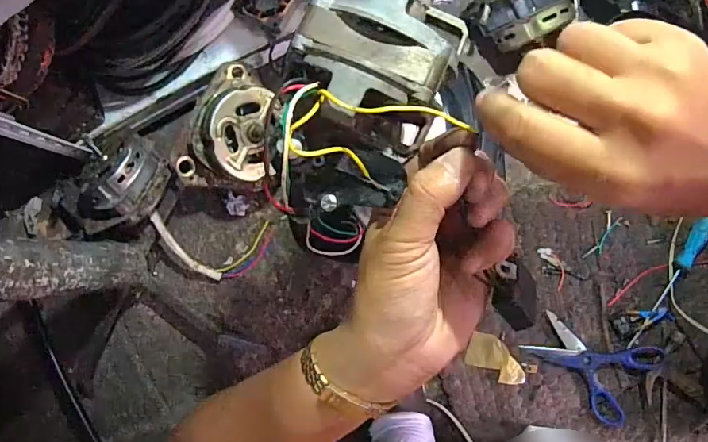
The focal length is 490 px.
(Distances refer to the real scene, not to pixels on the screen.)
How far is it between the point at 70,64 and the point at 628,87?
58.5 cm

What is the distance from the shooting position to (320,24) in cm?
22.0

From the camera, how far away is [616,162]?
0.15 meters

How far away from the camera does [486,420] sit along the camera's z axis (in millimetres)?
612

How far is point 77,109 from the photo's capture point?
0.58m

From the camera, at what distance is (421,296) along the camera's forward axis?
224 millimetres

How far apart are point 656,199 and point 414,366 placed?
140mm

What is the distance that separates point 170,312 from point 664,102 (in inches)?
26.80

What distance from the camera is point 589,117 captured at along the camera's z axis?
0.506ft

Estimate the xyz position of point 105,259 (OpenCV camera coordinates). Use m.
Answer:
(-0.298, 0.055, 0.533)

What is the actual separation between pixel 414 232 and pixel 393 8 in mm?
102

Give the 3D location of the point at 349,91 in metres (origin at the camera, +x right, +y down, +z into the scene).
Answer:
(-0.003, -0.058, 0.216)

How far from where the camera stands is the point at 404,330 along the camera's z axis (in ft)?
0.74

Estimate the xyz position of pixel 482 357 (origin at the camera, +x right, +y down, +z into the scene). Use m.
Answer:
(0.161, 0.184, 0.614)

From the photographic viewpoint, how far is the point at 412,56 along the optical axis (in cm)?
21.6

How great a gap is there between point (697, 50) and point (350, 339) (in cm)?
20.4

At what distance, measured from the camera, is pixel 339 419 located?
0.894 ft
